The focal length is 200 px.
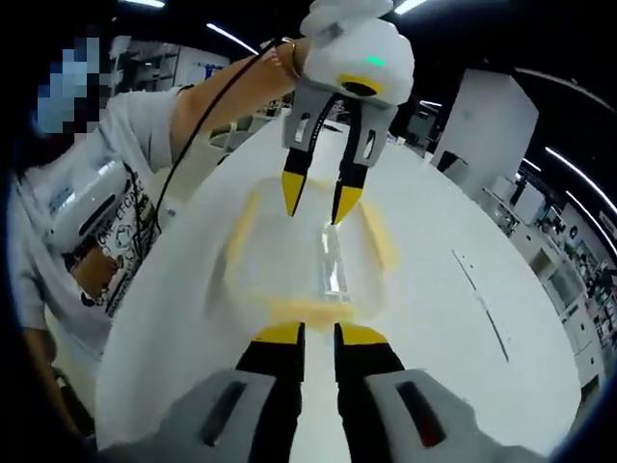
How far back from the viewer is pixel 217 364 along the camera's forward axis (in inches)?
5.65

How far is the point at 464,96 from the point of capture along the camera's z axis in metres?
2.158

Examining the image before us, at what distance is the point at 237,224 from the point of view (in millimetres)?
301

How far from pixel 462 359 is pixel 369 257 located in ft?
0.729

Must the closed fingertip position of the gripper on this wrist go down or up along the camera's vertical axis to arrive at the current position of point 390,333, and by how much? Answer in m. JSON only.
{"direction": "down", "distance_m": 0.063}

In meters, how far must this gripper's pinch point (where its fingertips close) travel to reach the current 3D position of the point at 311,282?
0.127

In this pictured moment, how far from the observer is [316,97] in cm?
14.3

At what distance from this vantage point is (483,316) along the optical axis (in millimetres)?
263

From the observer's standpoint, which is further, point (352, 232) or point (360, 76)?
point (352, 232)

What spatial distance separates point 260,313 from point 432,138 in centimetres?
425.8

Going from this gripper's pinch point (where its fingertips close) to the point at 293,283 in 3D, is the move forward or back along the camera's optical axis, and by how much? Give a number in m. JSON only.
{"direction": "forward", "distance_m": 0.117}

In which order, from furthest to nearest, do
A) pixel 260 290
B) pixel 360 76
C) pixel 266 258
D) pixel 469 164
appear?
pixel 469 164 > pixel 266 258 > pixel 260 290 > pixel 360 76

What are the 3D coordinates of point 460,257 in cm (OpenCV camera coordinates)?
(33.3, 5.1, 40.0)

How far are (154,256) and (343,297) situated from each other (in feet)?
0.853

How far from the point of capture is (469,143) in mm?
2224

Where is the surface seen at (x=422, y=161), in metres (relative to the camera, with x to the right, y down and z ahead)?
(0.807, -0.583, 1.383)

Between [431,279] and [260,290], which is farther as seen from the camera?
[431,279]

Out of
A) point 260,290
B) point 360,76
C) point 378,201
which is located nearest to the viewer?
point 360,76

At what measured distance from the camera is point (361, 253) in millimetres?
322

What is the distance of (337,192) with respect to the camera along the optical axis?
198 millimetres

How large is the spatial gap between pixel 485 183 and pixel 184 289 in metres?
3.296

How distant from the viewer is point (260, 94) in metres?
0.202

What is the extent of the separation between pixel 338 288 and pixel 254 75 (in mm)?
292

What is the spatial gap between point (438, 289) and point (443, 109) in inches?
163.33

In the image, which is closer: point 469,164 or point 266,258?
point 266,258

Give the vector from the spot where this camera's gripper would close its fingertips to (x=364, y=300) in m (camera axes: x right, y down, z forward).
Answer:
(0.046, 0.028, 0.122)

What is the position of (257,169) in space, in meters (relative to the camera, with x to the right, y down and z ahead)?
(-0.156, -0.167, 0.477)
